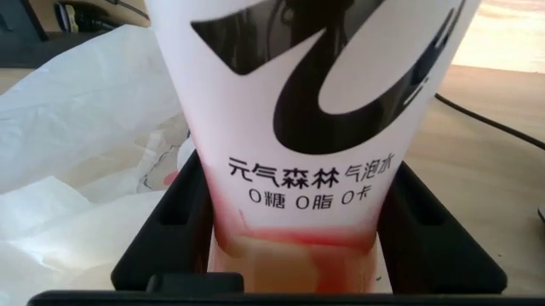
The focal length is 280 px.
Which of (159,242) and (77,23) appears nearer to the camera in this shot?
(159,242)

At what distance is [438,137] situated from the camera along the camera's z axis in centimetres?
26.3

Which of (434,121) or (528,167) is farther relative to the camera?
(434,121)

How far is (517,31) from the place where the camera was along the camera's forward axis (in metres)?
0.388

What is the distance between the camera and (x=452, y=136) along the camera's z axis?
265 mm

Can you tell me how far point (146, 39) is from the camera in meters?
0.219

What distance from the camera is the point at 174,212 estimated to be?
8.6 centimetres

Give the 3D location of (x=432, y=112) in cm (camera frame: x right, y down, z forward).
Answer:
(17.4, -4.5, 30.3)

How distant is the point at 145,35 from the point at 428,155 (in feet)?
0.840

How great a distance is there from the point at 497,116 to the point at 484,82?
10.7 cm

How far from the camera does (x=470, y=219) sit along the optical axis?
18.1 cm

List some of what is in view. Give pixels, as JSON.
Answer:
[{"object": "bag", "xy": [85, 161]}, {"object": "bottle", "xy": [303, 119]}]

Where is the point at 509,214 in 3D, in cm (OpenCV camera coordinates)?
(15.8, 4.1, 18.4)

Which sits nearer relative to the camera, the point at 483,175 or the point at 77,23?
the point at 483,175

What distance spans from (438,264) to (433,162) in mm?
190

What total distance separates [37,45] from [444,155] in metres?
0.714

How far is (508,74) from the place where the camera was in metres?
0.400

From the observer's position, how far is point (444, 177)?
8.51 inches
